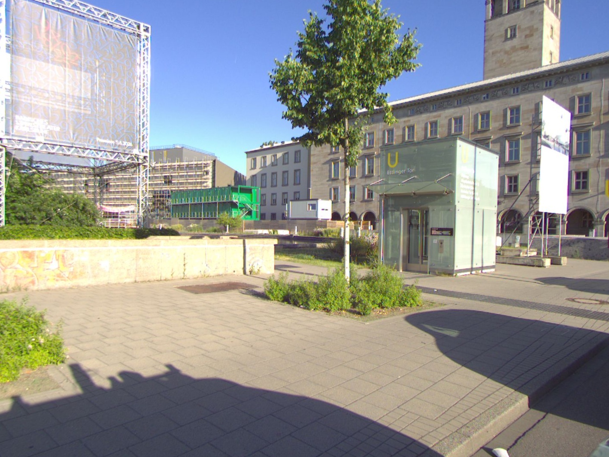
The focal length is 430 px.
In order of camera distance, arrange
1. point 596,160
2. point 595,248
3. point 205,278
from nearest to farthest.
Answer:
point 205,278 < point 595,248 < point 596,160

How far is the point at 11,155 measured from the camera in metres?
15.1

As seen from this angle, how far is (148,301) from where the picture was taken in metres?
7.09

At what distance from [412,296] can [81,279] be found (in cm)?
656

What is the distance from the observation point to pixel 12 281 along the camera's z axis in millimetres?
7453

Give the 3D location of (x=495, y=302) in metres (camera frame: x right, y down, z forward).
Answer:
(3.71, 1.38, 8.64)

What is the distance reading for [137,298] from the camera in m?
7.27

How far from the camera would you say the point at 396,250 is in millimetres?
15123

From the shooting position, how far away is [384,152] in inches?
610

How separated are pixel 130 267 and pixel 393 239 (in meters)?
9.27

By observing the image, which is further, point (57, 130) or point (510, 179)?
point (510, 179)

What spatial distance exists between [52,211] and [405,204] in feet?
39.8

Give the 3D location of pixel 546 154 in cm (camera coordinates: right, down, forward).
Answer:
(995, -292, 1854)

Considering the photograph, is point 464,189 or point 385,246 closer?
point 464,189

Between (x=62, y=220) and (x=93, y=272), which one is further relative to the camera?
(x=62, y=220)

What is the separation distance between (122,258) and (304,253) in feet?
33.5

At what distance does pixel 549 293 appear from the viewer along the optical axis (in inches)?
396

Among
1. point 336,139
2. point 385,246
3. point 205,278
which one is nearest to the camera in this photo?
point 336,139

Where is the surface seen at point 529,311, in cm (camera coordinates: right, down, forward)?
(392, 140, 781)

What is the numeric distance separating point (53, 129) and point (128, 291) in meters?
8.94

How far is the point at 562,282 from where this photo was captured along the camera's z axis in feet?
41.3

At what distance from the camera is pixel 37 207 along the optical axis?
47.9 feet

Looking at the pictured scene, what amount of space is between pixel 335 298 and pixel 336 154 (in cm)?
6919
